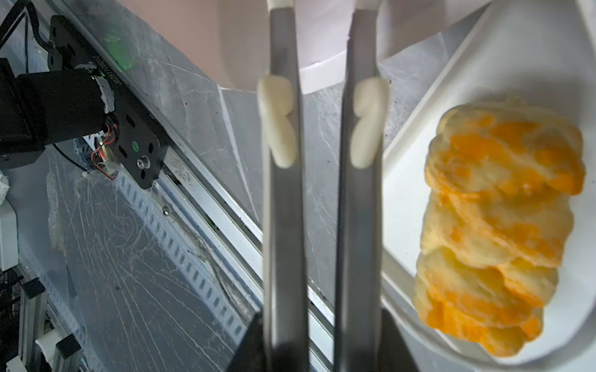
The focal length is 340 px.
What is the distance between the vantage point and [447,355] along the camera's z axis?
233mm

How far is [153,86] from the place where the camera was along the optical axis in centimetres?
32.3

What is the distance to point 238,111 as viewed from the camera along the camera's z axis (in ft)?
0.884

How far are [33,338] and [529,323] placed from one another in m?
0.910

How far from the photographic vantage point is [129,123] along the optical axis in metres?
0.342

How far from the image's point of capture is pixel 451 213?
0.494 ft

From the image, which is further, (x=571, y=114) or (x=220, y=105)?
(x=220, y=105)

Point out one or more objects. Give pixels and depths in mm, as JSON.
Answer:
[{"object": "braided roll", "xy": [496, 228], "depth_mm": 137}]

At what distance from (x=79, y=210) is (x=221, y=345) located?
27.4 centimetres

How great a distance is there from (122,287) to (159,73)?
11.64 inches

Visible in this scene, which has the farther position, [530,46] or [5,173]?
[5,173]

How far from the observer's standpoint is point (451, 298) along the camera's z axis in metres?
0.158

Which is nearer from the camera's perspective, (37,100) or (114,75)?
(37,100)

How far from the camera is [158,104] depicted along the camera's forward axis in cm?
32.6

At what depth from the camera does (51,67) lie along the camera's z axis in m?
0.398

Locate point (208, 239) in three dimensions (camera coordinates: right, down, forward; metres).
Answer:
(-0.083, 0.044, 0.344)

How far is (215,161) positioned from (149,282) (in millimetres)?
209

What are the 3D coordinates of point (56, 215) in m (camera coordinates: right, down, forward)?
(-0.357, 0.036, 0.545)
